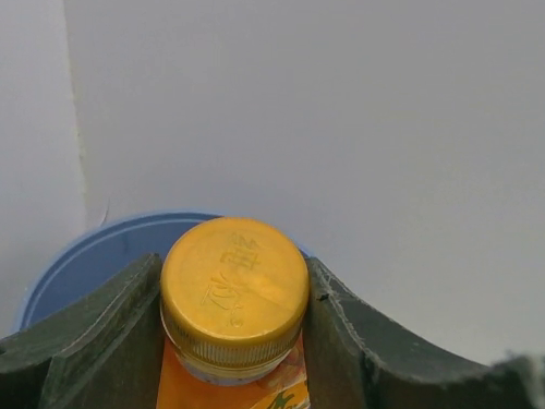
> Quick one: depth of the gold cap at (x=234, y=290)?
4.5 in
> is point (x=356, y=238) further away than 10 in from cam
Reply YES or NO.
YES
> How far away does point (x=289, y=146) sit from the point where this was shot?
17.9 in
> What's the depth of point (x=344, y=86) in this frame?
16.0 in
> Which is at a greater distance from the camera, point (x=437, y=238) or point (x=486, y=3)?
Point (x=437, y=238)
> How far away from the viewer does point (x=126, y=4) sit?
16.5 in
> What's the z-distance of point (x=474, y=156) from the camera?
16.0 in
